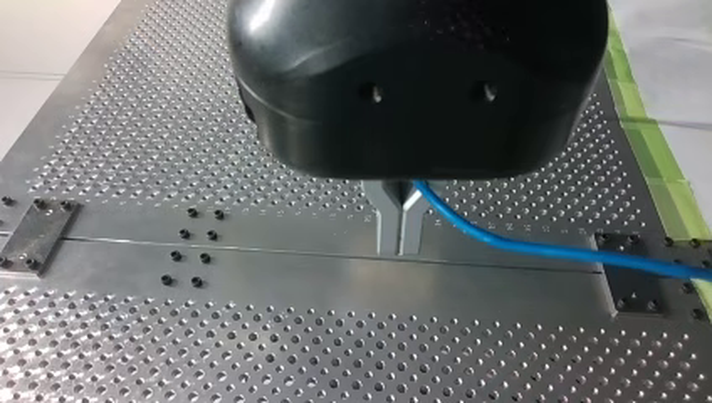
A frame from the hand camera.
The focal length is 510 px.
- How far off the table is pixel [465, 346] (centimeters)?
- 0.0 centimeters
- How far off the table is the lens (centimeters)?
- 43.9 centimeters
